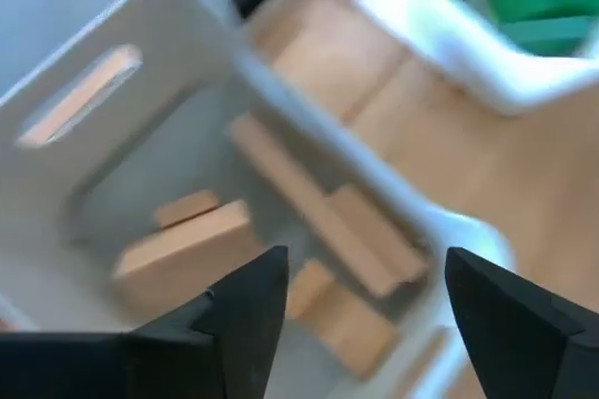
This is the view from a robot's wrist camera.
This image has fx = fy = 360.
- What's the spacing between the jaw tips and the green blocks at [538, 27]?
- Looks like 8.5 in.
